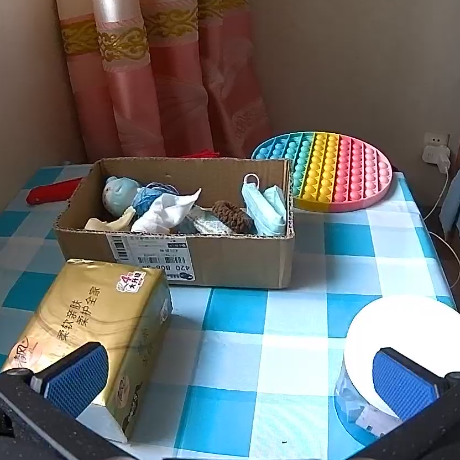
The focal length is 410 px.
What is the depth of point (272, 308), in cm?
37.5
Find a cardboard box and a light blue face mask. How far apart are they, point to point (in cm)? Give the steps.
Cardboard box: pixel (235, 261), depth: about 36.7 cm
Light blue face mask: pixel (266, 209), depth: about 38.2 cm
Gap across the image: about 5.6 cm
Depth gap = 38.2 - 36.7 = 1.5 cm
Straight-line distance = sqrt(gap across the image^2 + depth gap^2) = sqrt(5.6^2 + 1.5^2) = 5.8 cm
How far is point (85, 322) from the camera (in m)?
0.286
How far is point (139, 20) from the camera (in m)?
0.516
